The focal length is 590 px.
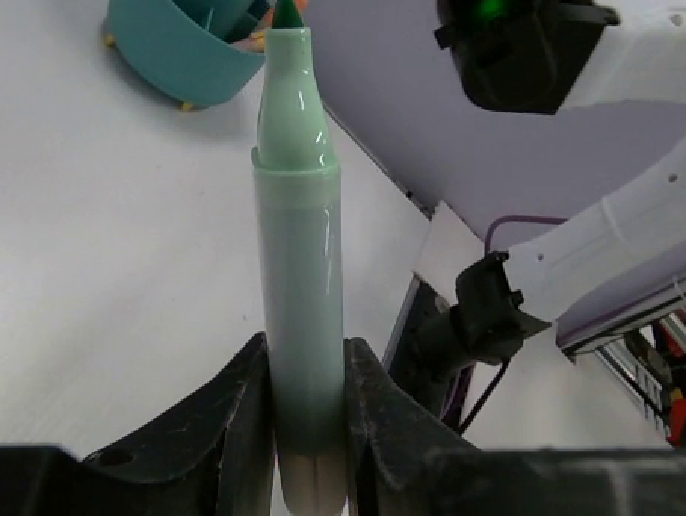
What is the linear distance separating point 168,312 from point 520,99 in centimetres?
29.2

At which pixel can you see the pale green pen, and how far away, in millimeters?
[296,214], 100 millimeters

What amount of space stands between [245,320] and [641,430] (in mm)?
770

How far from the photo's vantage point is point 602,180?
789 millimetres

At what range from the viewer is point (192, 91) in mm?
556

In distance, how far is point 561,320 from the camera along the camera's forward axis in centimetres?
91.1

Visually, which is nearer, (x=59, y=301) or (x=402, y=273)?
(x=59, y=301)

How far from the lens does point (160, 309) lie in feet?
1.459

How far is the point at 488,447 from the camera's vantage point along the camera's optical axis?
25.33 inches

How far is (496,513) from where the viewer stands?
3.2 cm

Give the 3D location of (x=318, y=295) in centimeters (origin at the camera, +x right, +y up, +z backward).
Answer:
(-0.5, -0.7, -10.7)

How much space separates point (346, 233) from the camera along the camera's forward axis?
668 millimetres

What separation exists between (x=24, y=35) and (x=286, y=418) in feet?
1.683

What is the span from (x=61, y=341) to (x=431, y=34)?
586mm

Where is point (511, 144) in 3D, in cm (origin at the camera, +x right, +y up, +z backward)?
(22.5, 15.1, -80.0)

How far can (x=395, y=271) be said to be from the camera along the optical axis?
69.6cm

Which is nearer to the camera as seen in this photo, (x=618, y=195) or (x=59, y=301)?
(x=59, y=301)

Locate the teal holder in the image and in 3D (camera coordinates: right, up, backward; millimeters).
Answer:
[148,32], at (-169, 195, -517)

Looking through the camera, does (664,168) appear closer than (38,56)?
Yes
